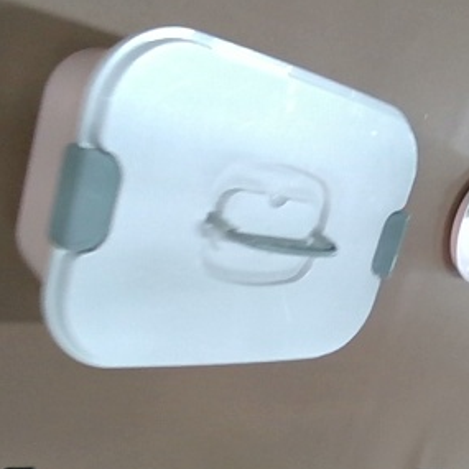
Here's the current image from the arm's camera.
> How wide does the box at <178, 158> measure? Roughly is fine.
24 cm.
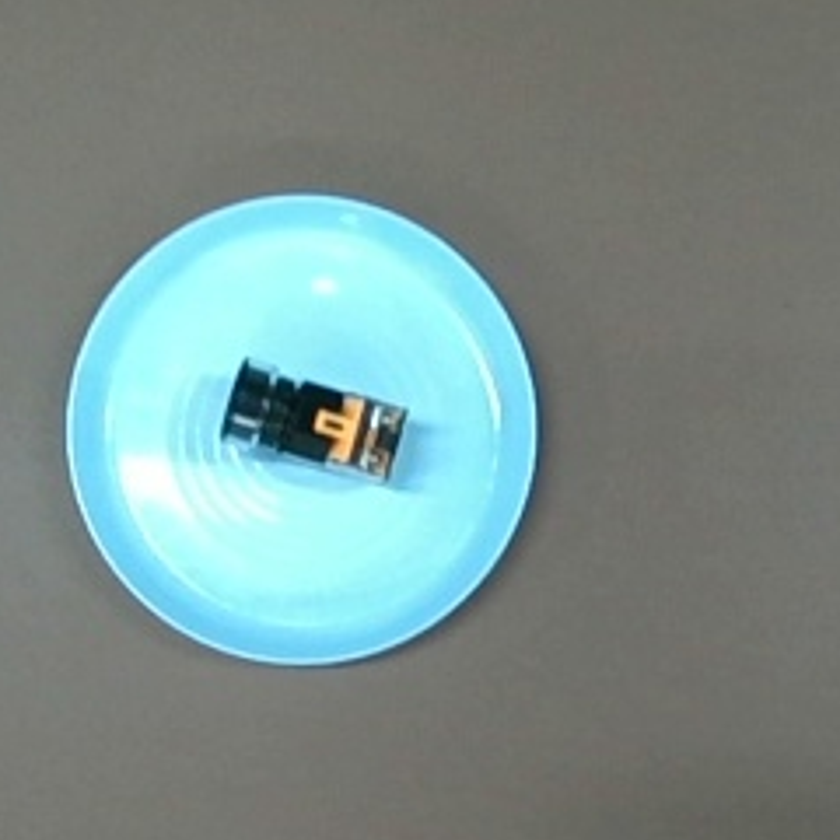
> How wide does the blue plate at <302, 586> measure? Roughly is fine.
19 cm.
